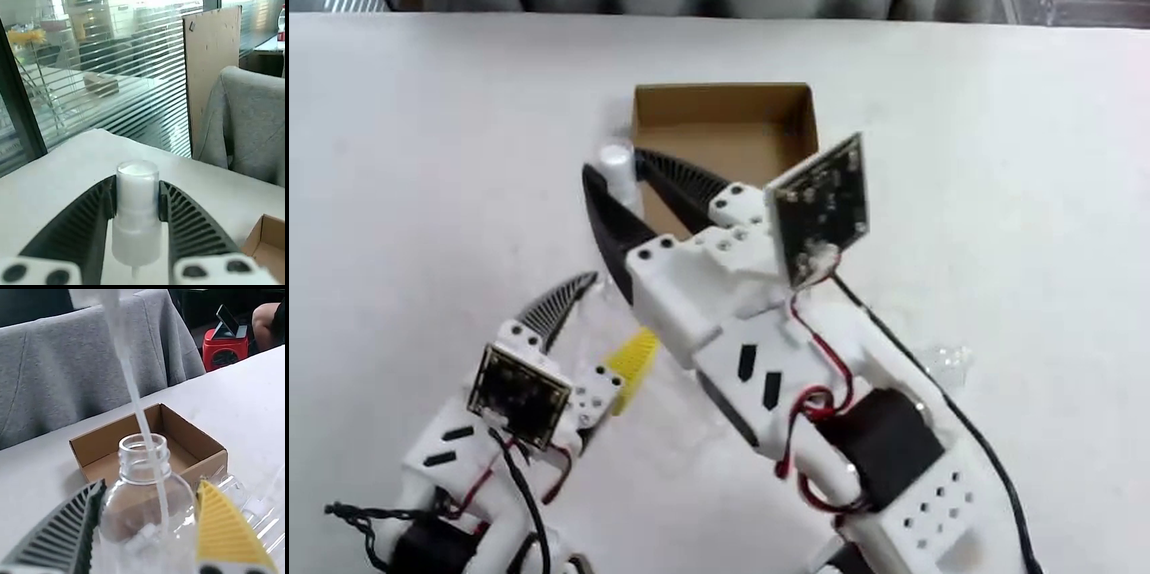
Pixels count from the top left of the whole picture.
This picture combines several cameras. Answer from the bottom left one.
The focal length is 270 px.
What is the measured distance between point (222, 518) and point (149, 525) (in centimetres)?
2.9

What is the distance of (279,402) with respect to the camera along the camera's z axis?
48.9 cm

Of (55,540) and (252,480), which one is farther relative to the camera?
(252,480)

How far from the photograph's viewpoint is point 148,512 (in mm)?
108

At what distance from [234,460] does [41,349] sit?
0.38m

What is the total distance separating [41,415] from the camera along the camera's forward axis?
552mm

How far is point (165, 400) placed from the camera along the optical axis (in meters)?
0.57

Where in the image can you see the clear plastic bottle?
[145, 463]

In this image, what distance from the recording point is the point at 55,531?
0.09 metres

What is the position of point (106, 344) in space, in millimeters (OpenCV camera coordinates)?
(-71, -173, 531)

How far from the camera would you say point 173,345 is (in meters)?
0.58

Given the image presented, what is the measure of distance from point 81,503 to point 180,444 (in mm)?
344

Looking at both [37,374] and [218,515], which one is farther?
[37,374]

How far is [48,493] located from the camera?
0.39 metres

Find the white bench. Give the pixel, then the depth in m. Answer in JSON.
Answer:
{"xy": [276, 396], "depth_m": 0.505}

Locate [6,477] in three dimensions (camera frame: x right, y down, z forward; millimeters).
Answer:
(-232, 78, 451)

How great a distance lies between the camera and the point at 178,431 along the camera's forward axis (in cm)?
43.4

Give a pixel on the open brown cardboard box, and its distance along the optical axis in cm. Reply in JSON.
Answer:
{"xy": [194, 437], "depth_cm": 40.0}

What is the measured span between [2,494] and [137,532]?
0.38 meters

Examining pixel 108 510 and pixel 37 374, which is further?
pixel 37 374
